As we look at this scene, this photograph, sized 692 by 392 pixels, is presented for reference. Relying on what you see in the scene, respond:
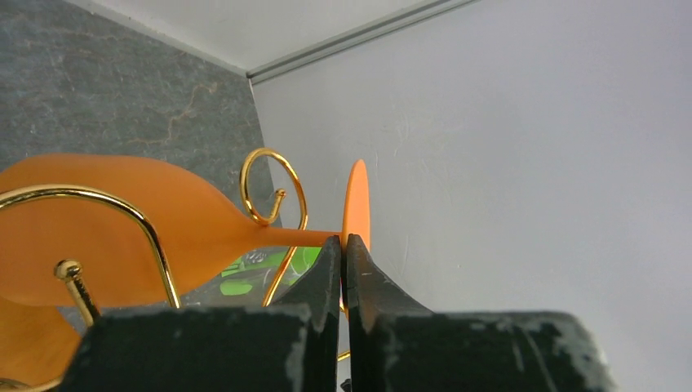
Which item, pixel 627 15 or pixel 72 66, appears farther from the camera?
pixel 627 15

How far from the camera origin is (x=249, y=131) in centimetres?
77.4

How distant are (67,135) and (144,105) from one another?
0.434 feet

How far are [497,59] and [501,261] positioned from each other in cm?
40.4

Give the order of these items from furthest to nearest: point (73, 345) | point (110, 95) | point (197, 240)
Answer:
point (110, 95) > point (73, 345) > point (197, 240)

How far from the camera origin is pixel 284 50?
2.572 feet

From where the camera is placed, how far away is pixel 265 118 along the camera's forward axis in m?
0.865

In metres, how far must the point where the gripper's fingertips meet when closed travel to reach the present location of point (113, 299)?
0.108

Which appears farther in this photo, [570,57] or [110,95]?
[570,57]

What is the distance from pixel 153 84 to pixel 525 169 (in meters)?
0.680

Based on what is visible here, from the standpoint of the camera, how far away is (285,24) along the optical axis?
68.6 centimetres

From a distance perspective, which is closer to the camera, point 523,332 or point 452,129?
point 523,332

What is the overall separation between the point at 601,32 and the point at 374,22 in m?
0.426

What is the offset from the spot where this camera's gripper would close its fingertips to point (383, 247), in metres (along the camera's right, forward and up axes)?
(0.072, 0.641, -0.093)

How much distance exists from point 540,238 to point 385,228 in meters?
0.311

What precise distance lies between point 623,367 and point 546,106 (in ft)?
1.673

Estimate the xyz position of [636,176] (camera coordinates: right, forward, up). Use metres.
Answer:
(0.512, 0.628, 0.036)

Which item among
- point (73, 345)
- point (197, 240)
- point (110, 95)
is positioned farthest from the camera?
point (110, 95)

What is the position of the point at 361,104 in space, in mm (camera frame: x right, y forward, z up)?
(21, 788, 207)

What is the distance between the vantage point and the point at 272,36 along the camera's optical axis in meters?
0.715

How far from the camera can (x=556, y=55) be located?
659 mm

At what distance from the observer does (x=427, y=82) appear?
2.427 feet

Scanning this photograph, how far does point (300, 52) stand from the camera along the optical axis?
2.629ft

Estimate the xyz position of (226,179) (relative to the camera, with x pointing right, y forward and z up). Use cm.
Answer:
(-23.8, 66.8, 3.4)

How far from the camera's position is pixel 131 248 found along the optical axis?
0.489 ft

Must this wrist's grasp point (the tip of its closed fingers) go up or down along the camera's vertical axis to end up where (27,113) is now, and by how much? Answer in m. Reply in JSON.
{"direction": "up", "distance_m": 0.110}

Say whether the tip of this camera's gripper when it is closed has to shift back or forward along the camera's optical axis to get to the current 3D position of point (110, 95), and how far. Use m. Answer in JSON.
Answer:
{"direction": "forward", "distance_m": 0.331}
